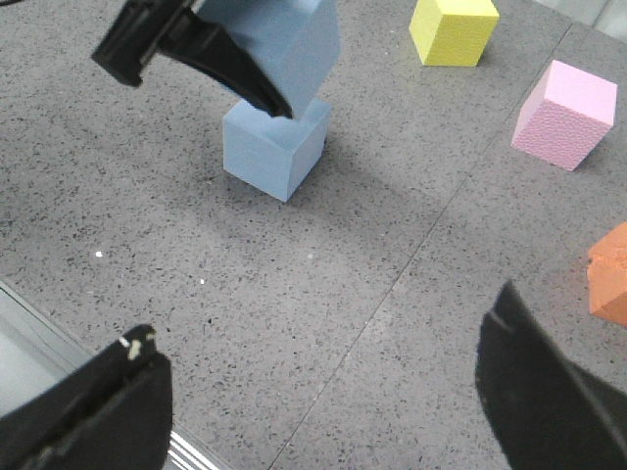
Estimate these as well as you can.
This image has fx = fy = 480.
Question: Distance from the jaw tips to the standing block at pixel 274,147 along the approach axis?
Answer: about 0.239 metres

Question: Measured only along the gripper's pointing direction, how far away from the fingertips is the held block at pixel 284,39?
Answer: about 0.183 metres

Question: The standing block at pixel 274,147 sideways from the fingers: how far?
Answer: 0.030 metres to the left

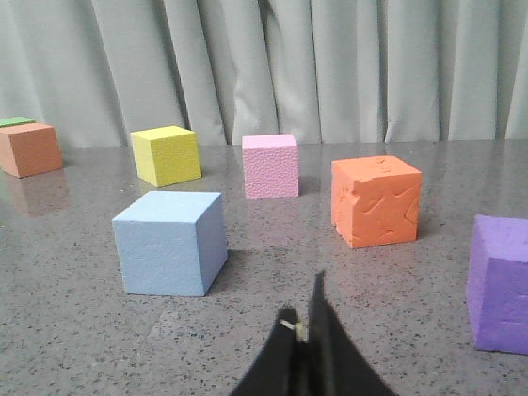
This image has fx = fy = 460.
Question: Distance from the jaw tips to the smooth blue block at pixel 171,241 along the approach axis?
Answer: about 0.193 metres

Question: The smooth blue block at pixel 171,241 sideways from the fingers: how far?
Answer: 0.091 metres to the left

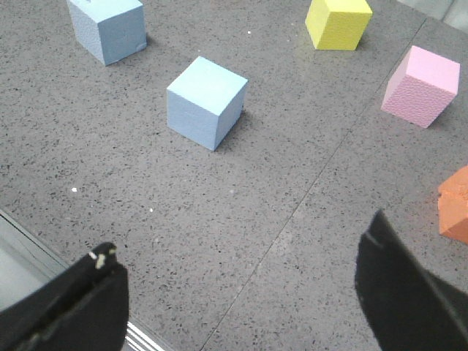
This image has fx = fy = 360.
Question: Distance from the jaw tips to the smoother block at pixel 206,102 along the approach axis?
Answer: about 0.245 metres

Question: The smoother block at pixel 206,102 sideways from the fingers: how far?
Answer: 0.029 metres to the left

